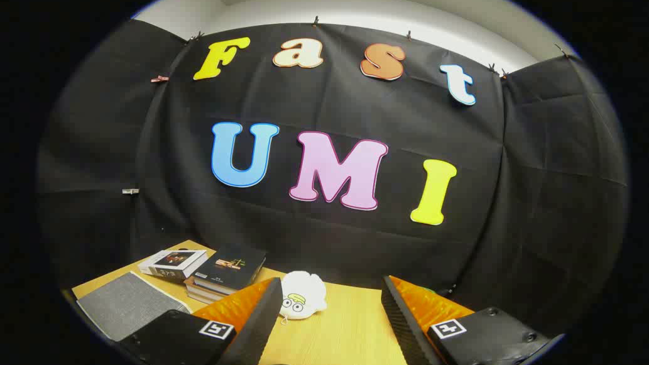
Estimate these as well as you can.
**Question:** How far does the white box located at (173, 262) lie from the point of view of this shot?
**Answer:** About 484mm

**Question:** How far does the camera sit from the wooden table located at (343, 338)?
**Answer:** About 389mm

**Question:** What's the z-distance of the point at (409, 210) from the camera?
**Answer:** About 765mm

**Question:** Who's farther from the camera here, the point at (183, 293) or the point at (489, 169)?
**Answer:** The point at (489, 169)

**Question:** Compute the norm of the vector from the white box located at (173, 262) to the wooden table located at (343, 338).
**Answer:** About 580mm

